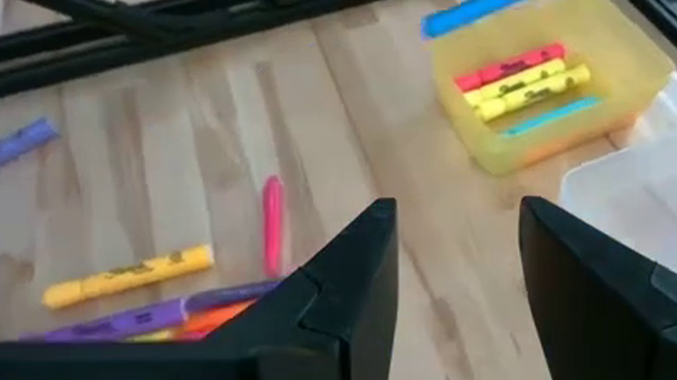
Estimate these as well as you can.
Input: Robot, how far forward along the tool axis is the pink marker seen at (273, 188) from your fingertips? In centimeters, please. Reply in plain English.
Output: 31.9 cm forward.
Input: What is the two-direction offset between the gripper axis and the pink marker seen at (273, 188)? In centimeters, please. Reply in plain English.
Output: You'd move 13.2 cm left and 14.9 cm down.
